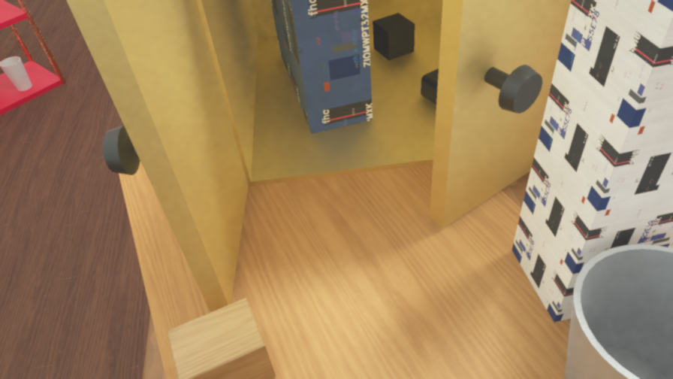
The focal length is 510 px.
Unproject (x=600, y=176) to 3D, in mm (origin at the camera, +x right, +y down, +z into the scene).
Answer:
(123, -6, 239)

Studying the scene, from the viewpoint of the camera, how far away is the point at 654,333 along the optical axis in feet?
0.920

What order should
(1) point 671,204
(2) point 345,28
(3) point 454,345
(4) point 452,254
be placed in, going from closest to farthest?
1. (1) point 671,204
2. (3) point 454,345
3. (4) point 452,254
4. (2) point 345,28

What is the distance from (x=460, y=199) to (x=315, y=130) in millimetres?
157

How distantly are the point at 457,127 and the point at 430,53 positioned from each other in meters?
0.260

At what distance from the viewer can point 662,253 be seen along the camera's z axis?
0.836ft

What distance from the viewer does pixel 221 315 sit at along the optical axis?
0.974 feet

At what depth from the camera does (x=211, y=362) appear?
0.276 metres

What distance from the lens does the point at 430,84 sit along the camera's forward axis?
1.545 ft

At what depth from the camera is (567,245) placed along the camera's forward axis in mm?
281

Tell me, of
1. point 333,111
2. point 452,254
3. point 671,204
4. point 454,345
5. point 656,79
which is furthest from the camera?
point 333,111

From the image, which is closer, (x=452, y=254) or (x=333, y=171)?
(x=452, y=254)

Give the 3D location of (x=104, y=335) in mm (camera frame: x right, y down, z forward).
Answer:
(-477, 298, 1049)

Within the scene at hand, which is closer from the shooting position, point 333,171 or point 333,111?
point 333,171

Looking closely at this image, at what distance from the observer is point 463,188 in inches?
14.24

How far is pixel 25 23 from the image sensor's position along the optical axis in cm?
221.0

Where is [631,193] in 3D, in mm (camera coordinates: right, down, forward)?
(140, 2, 243)

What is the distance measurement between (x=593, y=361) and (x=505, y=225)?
0.511ft

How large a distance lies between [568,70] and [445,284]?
6.28 inches

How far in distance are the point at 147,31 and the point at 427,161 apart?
0.258 m

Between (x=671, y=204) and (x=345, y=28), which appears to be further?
(x=345, y=28)

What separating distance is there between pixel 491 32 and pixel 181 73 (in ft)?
0.566

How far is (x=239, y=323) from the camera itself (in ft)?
0.957
